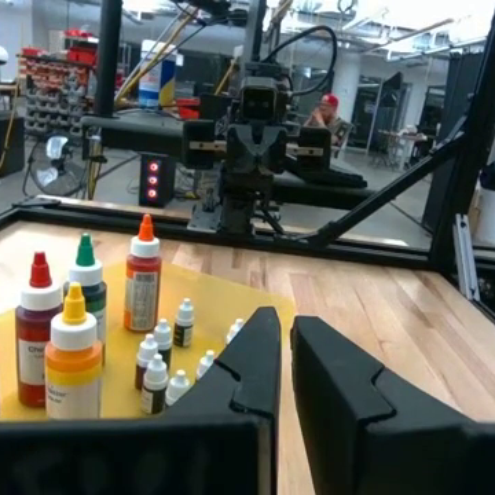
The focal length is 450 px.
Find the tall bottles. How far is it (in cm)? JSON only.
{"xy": [72, 360], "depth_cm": 27.2}
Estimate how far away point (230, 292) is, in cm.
45.4
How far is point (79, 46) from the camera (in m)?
3.139
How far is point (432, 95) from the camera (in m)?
3.817
